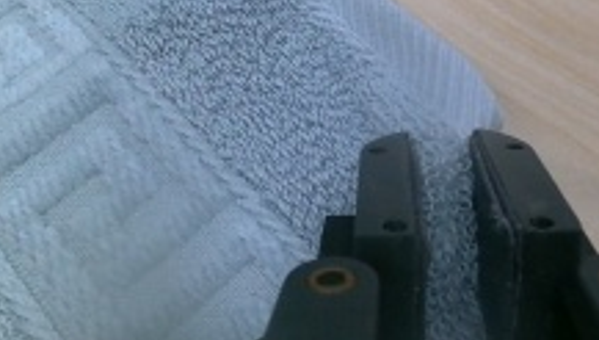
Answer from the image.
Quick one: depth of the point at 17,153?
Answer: I'd say 11.8 centimeters.
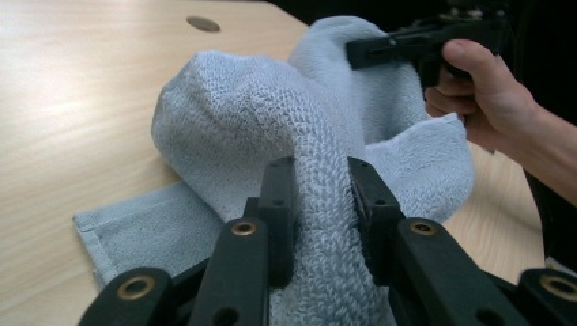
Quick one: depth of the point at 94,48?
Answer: I'd say 29.9 centimeters.
